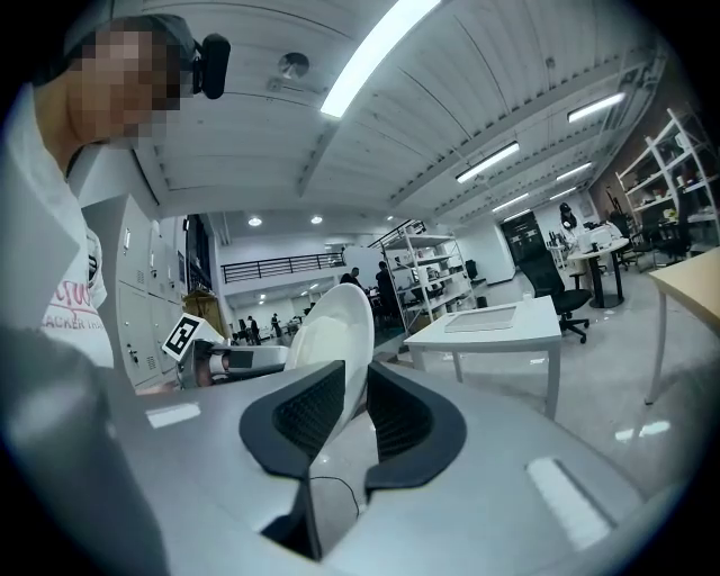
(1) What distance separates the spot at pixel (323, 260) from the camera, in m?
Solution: about 8.091 m
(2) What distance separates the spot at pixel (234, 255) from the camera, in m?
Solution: about 6.102 m
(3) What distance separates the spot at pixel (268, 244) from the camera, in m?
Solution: about 6.873 m
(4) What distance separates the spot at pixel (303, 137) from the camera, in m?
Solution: about 1.368 m
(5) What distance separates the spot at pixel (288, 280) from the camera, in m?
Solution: about 7.174 m
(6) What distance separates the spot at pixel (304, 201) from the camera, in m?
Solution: about 2.166 m
